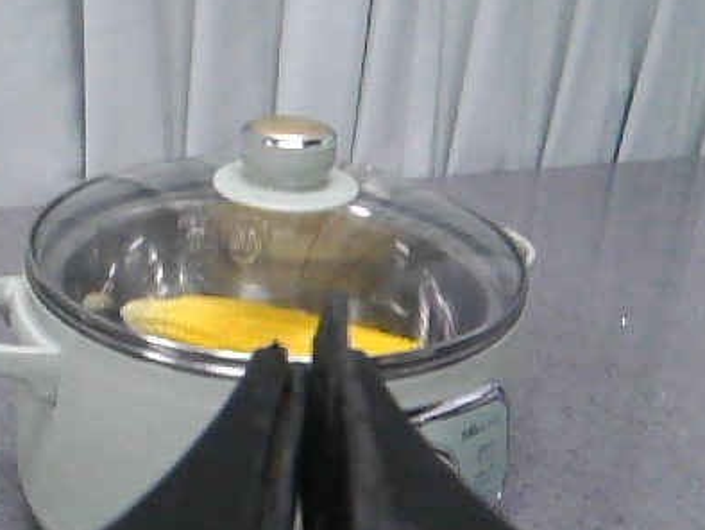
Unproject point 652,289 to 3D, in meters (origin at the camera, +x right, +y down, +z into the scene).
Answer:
(0.257, 0.020, 0.769)

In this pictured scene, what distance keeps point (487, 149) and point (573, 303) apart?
1.119ft

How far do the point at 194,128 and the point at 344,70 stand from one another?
16.9cm

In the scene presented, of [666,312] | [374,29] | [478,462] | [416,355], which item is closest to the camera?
[416,355]

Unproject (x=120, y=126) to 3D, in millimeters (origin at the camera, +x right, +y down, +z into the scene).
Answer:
(-217, -130, 809)

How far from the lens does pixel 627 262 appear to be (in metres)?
0.82

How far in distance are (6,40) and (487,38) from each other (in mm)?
500

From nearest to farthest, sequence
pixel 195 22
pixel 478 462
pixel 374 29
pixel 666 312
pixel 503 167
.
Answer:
pixel 478 462 < pixel 666 312 < pixel 195 22 < pixel 374 29 < pixel 503 167

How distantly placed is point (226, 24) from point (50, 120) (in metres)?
0.19

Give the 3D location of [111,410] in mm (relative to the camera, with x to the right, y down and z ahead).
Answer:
(-93, 56, 342)

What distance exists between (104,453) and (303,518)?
0.846 ft

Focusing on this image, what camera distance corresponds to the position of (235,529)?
74mm

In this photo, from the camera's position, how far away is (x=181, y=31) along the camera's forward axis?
31.89 inches

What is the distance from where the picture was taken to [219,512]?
77 millimetres

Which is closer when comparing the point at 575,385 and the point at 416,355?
the point at 416,355

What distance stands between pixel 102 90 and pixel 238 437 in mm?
743

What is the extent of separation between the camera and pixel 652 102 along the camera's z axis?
1.11 m

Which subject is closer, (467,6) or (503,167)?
(467,6)

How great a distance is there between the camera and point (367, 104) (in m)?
0.93

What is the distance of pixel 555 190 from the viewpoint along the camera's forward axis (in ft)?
3.27

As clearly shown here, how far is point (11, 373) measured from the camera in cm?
35.1

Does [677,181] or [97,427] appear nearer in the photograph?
[97,427]

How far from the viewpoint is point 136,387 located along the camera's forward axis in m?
0.33
